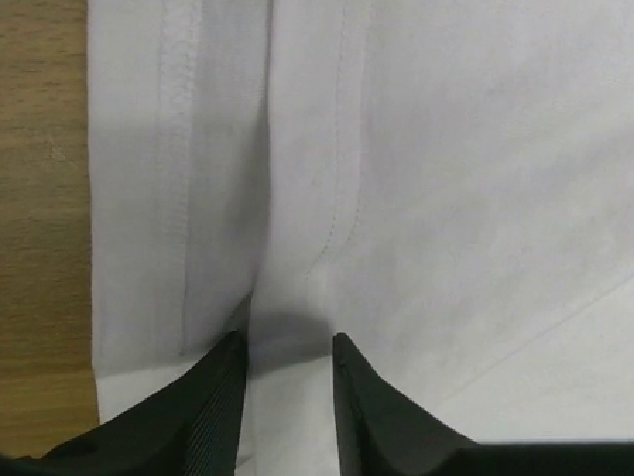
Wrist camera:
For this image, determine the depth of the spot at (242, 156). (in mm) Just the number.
126
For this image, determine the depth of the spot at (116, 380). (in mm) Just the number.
149
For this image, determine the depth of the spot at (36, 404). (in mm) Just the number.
148
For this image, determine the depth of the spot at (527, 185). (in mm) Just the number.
142
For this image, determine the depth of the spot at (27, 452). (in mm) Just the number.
156
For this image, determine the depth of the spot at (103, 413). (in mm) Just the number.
153
